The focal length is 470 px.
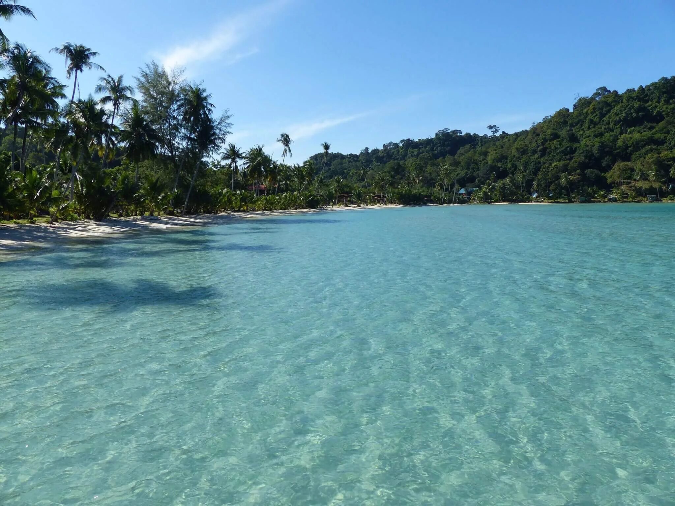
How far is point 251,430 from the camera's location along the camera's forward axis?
463 centimetres

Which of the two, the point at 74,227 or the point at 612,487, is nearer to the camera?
the point at 612,487

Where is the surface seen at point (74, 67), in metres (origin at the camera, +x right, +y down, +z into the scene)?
(-22.54, -15.96, 40.16)

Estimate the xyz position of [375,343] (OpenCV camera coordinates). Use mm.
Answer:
(608, 1427, 7410)

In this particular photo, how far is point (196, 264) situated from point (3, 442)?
1176 cm

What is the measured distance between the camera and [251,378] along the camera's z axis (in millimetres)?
5914

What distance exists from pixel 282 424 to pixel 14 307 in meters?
7.69

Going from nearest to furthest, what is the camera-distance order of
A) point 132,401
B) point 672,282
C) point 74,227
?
1. point 132,401
2. point 672,282
3. point 74,227

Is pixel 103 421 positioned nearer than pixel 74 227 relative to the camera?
Yes

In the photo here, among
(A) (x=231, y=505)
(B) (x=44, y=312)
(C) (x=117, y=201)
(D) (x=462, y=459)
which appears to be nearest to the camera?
(A) (x=231, y=505)

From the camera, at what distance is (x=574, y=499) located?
11.7ft

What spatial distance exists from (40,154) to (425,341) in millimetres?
90167

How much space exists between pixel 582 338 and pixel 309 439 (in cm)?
520

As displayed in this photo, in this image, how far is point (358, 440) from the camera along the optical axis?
445 centimetres

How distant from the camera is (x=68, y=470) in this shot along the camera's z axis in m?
3.90

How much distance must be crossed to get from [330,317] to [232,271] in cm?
627

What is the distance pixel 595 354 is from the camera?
22.2 feet

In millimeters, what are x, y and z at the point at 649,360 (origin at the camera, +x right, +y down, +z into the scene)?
(4333, 1495, 6504)

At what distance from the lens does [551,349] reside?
23.0 ft

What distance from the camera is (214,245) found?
22.2m

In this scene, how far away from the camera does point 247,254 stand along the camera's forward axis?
61.3 ft

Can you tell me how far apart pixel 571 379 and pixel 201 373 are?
469cm
